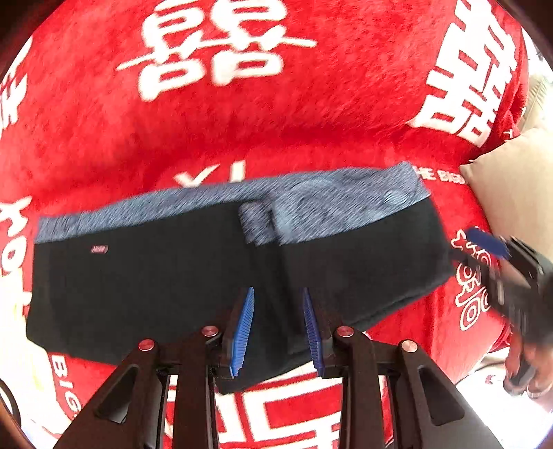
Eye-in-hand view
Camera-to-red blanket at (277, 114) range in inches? About 9 inches
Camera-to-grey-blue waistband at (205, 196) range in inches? About 9 inches
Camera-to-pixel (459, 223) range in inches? About 11 inches
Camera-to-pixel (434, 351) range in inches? About 8 inches
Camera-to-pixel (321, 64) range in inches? About 6 inches
